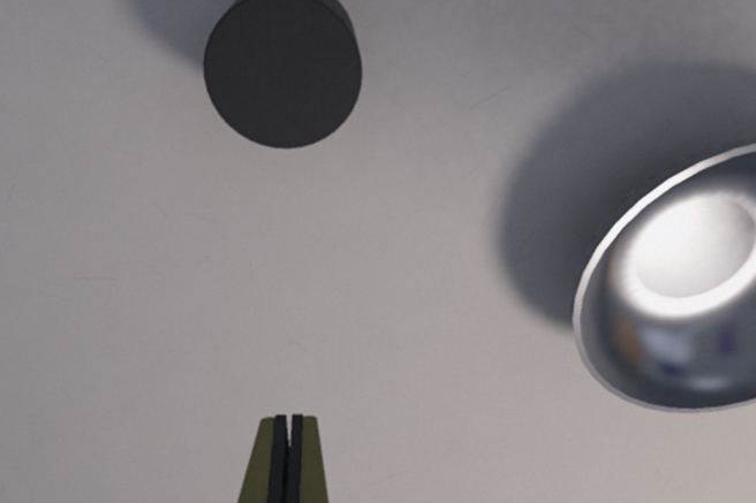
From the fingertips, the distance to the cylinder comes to 0.124 m.
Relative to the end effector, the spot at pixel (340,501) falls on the right.
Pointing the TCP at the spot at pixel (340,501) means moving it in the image down.
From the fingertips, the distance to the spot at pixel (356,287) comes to 0.173 m.
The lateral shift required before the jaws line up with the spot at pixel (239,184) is 0.031 m to the left.
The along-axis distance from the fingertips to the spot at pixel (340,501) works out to 0.152 m.
